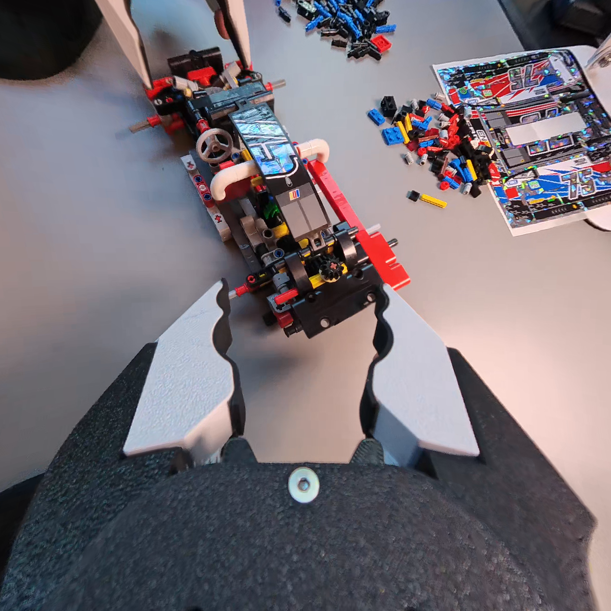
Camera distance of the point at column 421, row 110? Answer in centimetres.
The depth is 25.4 cm.
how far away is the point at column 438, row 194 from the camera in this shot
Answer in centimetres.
Depth: 23.5 cm.
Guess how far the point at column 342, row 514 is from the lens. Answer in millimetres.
Estimated at 46 mm.
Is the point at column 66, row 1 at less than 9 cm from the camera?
no
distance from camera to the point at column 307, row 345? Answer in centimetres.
18.8 cm, roughly.
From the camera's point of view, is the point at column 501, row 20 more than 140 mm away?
yes
